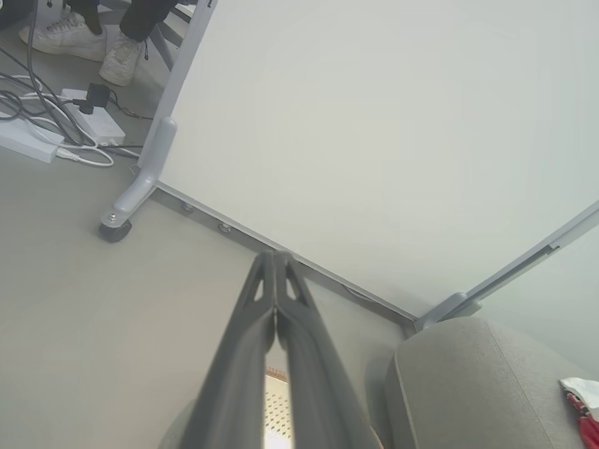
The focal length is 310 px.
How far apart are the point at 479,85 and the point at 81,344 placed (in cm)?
85.2

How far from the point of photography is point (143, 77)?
4.102 ft

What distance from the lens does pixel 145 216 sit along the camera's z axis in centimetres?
73.6

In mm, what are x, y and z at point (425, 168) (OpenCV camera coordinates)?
(284, -127, 711)

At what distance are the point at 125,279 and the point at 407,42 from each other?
27.68 inches

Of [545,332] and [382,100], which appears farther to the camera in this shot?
[545,332]

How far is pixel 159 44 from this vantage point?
3.586ft

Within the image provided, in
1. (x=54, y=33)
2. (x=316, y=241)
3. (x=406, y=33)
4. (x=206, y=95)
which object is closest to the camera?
(x=406, y=33)

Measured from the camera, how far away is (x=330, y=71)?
58.6 centimetres

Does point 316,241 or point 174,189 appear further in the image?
point 316,241

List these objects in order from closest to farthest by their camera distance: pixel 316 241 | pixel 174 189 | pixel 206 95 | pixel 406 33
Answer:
pixel 406 33 → pixel 206 95 → pixel 174 189 → pixel 316 241

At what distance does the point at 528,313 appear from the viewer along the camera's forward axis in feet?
3.326

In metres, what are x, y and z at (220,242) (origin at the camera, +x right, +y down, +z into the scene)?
(-0.216, 0.049, 0.828)

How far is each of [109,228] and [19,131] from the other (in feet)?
1.180

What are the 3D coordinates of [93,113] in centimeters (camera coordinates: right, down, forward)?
(-61.9, -33.6, 86.6)

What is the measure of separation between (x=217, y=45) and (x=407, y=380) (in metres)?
0.786

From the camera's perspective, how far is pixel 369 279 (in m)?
0.936

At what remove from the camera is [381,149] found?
26.90 inches

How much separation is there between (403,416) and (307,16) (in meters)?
0.799

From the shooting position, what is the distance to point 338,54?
566 mm

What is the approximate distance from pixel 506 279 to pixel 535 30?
2.137ft

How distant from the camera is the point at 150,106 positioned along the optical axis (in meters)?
1.143

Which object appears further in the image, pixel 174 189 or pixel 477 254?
pixel 477 254
